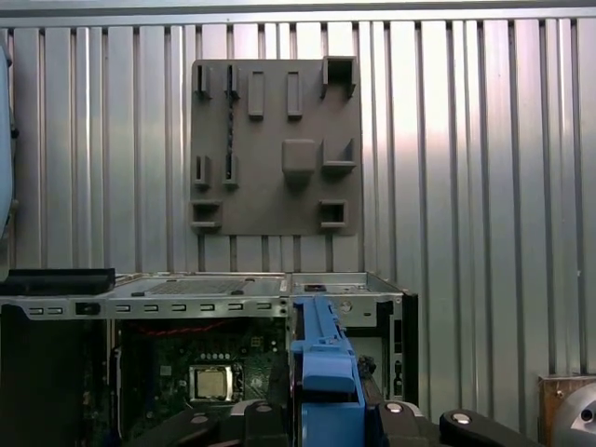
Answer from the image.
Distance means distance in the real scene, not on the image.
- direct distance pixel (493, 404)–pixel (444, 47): 45 cm
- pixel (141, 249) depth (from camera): 45 cm
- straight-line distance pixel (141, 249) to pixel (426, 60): 43 cm
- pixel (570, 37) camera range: 46 cm
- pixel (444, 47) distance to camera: 46 cm
